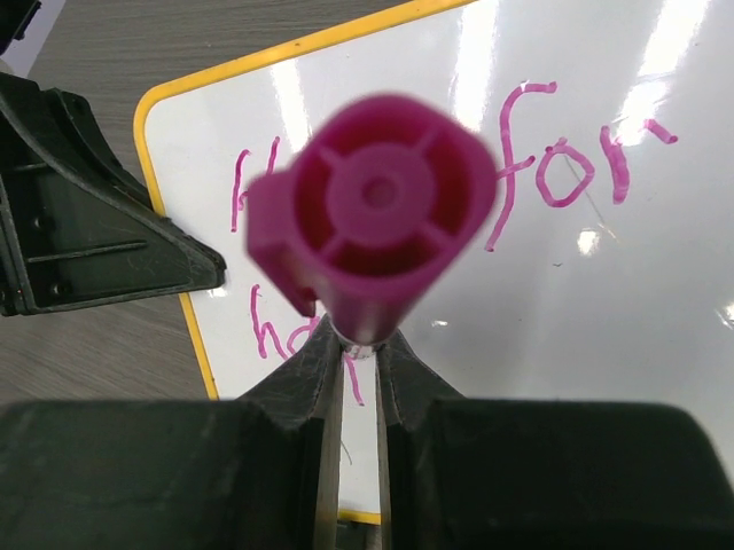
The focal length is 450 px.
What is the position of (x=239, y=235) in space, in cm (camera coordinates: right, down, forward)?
(-5.6, -1.7, 19.2)

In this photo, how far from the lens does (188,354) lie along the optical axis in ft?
1.033

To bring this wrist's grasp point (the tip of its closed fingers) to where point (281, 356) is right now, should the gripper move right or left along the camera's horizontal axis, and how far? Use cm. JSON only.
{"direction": "left", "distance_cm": 3.7}

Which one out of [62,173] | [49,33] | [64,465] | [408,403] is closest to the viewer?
[64,465]

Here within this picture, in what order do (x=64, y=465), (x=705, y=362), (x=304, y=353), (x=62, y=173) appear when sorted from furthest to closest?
(x=62, y=173) > (x=705, y=362) > (x=304, y=353) > (x=64, y=465)

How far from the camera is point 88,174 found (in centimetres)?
19.4

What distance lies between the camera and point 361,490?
0.691 feet

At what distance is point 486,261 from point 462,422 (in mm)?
131

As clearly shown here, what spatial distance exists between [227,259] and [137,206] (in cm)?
4.7

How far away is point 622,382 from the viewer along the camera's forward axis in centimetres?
15.3

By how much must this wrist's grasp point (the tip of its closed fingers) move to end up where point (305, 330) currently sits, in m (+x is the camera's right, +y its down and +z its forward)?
(-0.025, 0.007, 0.047)

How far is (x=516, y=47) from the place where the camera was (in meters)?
0.136

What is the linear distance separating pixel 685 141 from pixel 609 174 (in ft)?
0.069

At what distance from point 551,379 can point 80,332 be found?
0.363m

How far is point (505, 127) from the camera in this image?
0.145 metres

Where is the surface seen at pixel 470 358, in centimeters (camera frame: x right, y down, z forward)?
(3.9, 3.2, 17.1)

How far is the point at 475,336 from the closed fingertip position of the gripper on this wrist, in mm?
47

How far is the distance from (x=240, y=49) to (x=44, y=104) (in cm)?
23.0

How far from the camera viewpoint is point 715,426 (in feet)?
0.480

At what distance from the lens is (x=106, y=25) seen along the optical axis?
1.604 ft

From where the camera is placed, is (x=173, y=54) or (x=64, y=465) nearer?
(x=64, y=465)

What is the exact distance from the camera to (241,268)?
198mm

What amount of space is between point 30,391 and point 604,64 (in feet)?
1.476

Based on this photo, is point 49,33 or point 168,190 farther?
point 49,33

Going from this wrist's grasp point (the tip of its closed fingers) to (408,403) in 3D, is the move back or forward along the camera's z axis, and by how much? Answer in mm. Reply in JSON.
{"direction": "back", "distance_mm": 72}

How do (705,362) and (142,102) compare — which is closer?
(705,362)

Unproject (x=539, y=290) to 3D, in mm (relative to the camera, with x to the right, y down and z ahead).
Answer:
(59, 6, 155)
